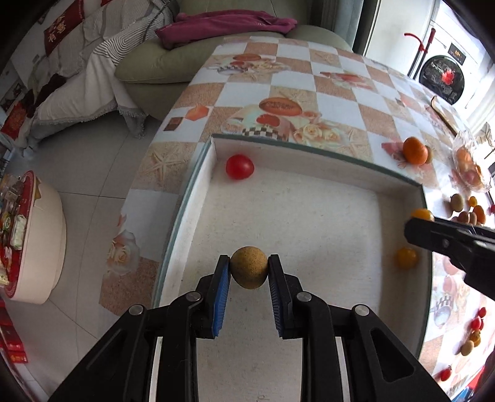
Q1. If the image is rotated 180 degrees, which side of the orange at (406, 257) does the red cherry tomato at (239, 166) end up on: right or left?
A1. right

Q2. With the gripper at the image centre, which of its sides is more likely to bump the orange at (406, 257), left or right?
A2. right

